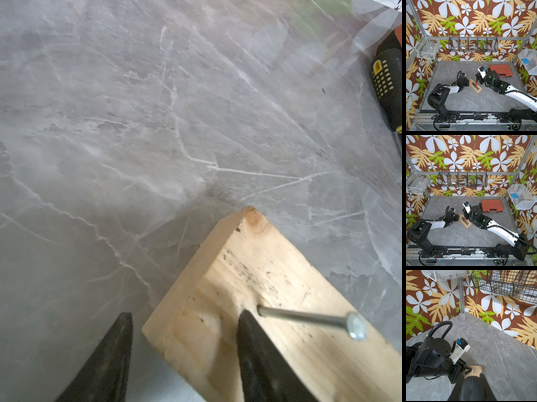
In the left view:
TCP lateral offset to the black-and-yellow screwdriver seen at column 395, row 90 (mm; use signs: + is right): 240
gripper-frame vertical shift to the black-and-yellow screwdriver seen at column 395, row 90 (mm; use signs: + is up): 75
